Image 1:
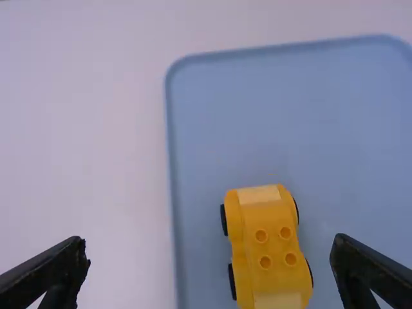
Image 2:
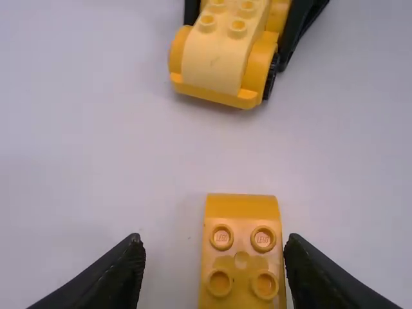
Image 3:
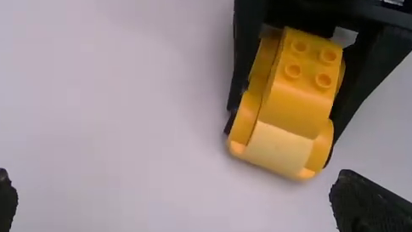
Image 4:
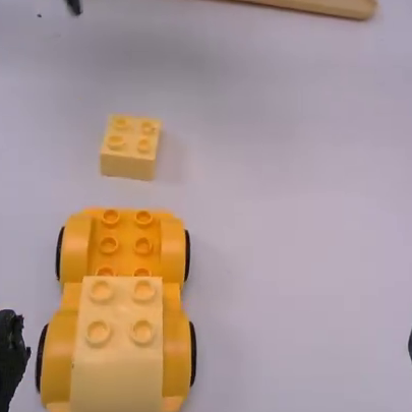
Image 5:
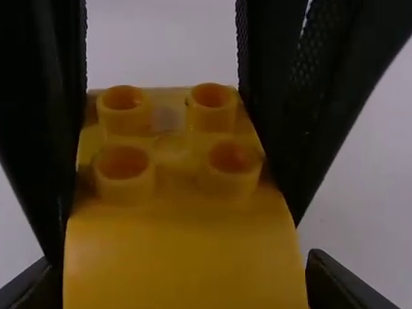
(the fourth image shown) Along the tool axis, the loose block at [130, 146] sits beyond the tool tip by 15.2 centimeters.
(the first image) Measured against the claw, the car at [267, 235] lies right.
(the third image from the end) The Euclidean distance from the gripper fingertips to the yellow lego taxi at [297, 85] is 11.1 centimeters.
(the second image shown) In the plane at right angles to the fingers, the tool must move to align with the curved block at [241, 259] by 1.1 centimeters to the right and 0.3 centimeters down.
